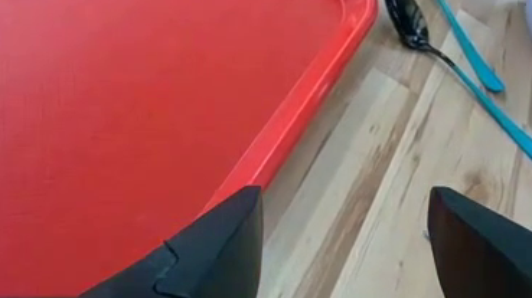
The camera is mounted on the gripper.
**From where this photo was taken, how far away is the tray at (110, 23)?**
That's 29.7 cm.

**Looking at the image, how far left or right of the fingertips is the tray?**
My estimate is 13.9 cm to the left.

